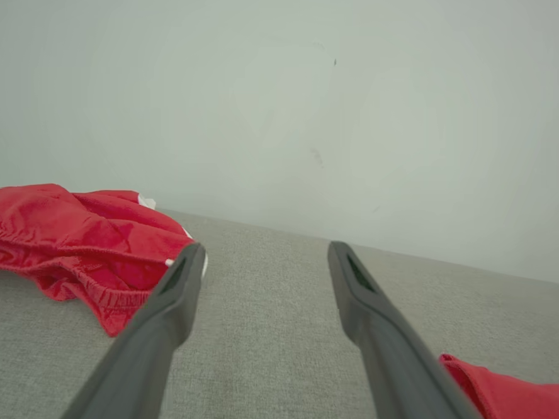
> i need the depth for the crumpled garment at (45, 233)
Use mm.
237 millimeters
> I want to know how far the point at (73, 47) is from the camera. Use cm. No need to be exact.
51 centimeters
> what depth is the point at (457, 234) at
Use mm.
716 millimeters
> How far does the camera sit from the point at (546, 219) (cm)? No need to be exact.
72 centimeters
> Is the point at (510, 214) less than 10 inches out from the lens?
no
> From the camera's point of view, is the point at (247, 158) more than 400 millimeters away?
yes
